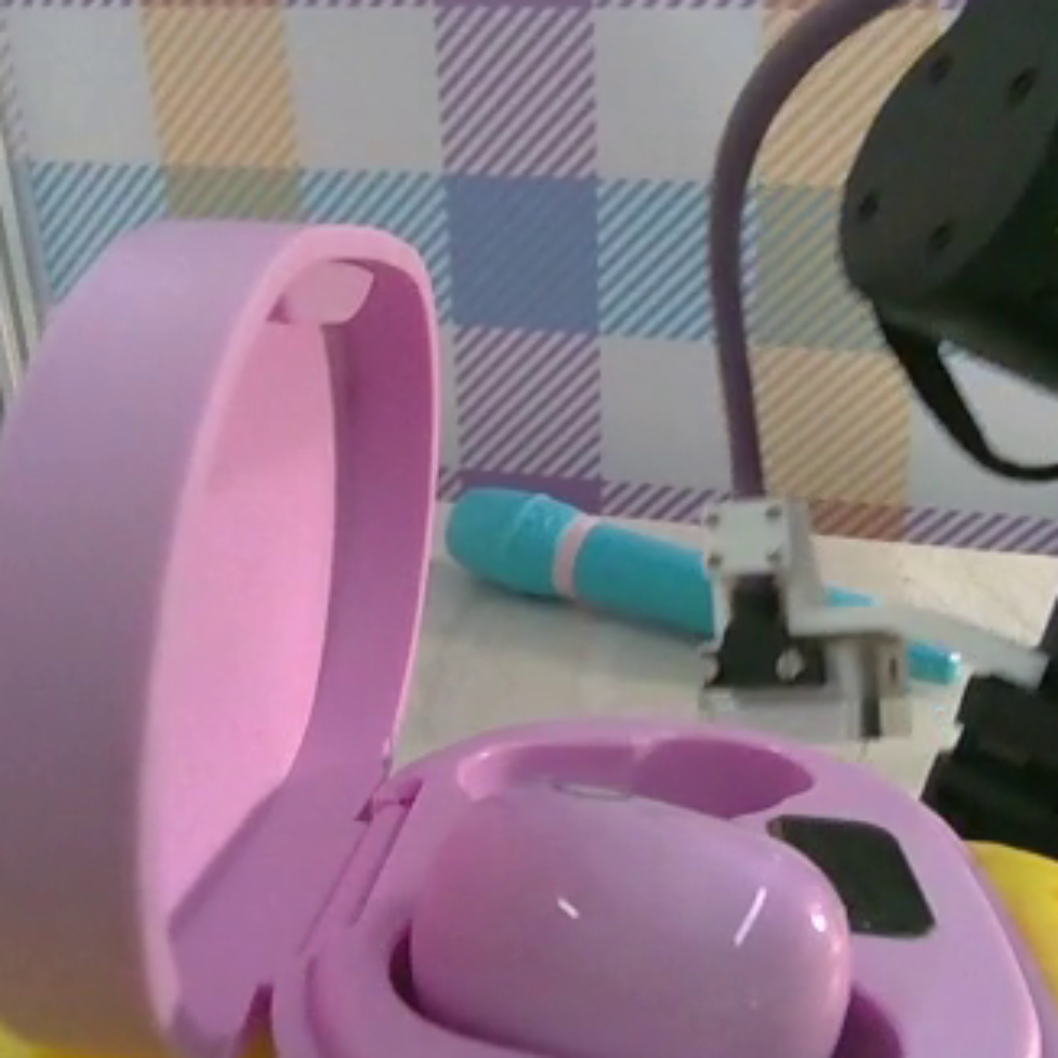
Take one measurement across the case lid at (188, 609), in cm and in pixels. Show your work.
Actual size ≈ 3.8 cm
Opposite edges: (115, 1050), (253, 224)
Size in pixels = √((253 − 115)² + (1050 − 224)²) = 837 px
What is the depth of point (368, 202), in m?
0.726
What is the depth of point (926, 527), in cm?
71.9
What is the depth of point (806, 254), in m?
0.680
